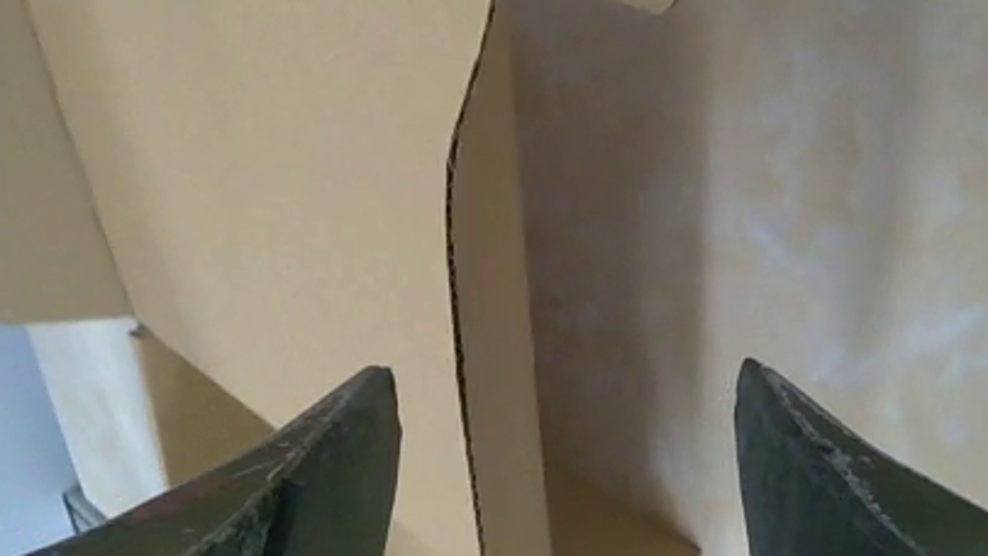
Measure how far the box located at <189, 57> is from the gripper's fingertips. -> About 175 mm.
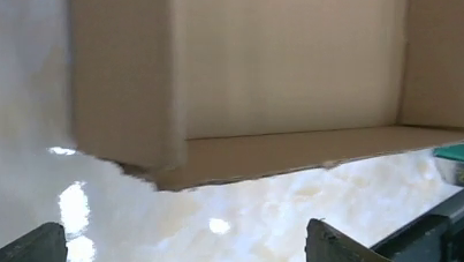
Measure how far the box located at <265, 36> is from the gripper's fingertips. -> About 132 mm.
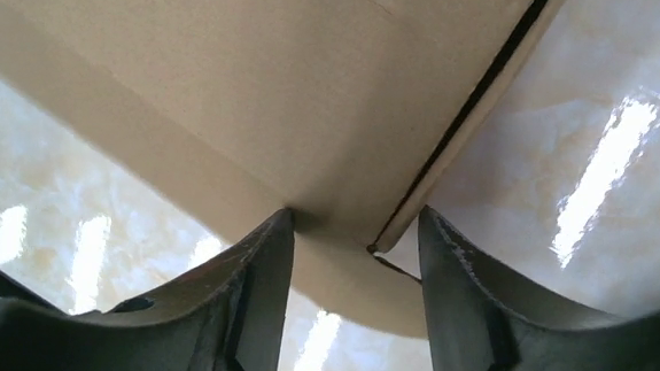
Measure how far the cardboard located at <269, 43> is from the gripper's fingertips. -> About 61 mm.
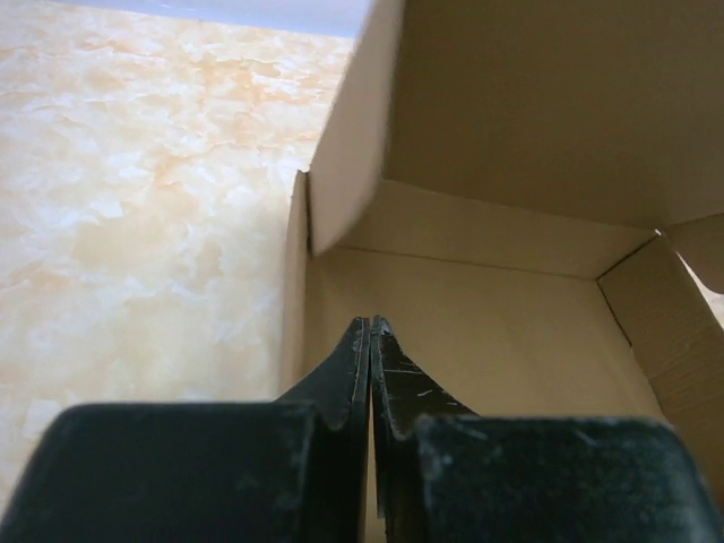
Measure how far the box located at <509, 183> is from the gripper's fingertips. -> About 126 mm.
